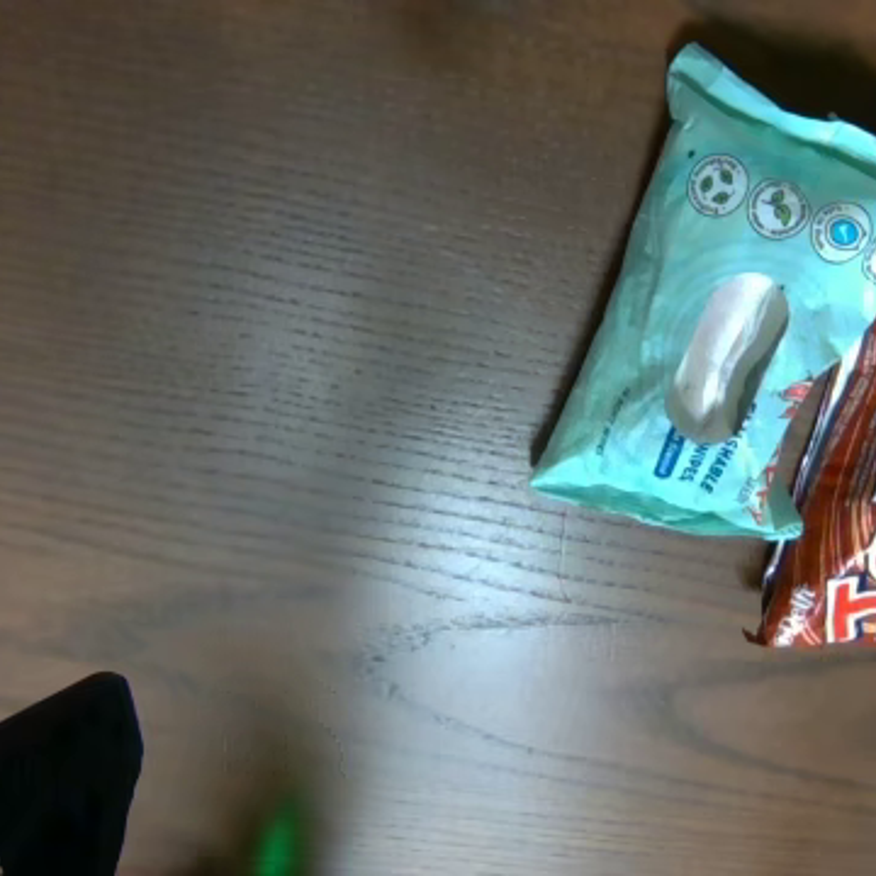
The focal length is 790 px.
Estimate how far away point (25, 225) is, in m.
0.210
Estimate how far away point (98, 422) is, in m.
0.239
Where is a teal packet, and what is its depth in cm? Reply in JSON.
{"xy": [796, 220], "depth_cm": 17.9}
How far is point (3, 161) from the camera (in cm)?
20.3
